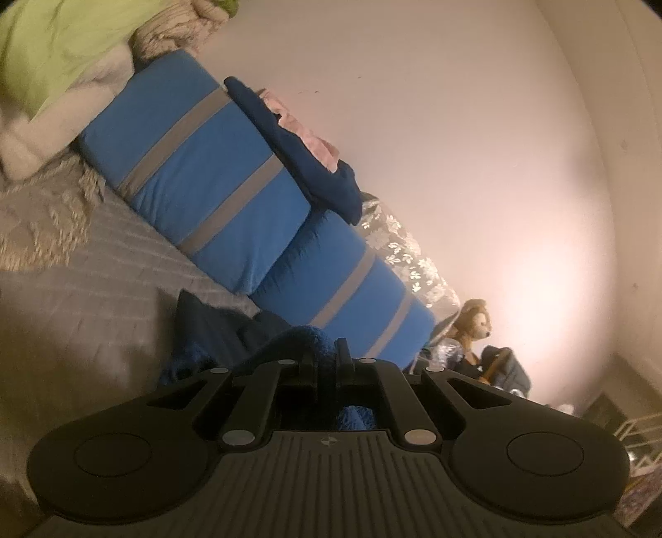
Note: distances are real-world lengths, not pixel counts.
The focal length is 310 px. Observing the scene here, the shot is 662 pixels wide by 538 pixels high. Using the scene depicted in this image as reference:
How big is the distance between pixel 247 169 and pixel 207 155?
97 mm

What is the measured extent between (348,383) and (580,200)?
1.936 meters

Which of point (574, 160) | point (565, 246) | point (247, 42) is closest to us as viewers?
point (247, 42)

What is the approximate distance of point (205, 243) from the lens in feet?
2.107

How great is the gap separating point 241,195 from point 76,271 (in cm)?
39.6

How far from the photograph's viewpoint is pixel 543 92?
1033 mm

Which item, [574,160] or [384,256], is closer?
[384,256]

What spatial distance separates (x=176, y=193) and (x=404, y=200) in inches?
32.25

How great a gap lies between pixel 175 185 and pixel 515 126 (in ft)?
4.414

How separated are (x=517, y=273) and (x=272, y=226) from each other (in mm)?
1268

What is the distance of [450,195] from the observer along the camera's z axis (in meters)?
1.146

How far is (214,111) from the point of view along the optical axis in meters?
0.560

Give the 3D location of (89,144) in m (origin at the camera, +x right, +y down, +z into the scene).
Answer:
(-0.471, -0.262, 0.431)

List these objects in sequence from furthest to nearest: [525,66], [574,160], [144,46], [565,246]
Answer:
[565,246], [574,160], [525,66], [144,46]

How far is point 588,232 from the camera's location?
4.632ft

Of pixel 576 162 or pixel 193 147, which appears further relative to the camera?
pixel 576 162

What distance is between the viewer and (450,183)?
1.128 m

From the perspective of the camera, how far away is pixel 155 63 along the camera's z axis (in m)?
0.452

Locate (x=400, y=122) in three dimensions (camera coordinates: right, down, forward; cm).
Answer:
(25.6, -56.3, 100.3)

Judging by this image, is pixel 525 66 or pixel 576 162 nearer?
pixel 525 66

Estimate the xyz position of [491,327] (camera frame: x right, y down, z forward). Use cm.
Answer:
(76.6, 23.2, 131.4)

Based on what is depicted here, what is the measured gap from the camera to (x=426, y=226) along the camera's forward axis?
3.861 ft

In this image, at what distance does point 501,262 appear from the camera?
1.314 metres
